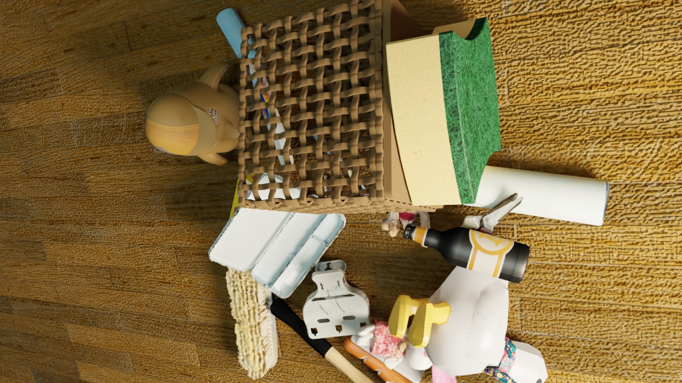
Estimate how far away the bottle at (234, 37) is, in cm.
88.2
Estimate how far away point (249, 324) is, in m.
1.00
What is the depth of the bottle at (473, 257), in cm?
73.8
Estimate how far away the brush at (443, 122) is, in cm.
64.0
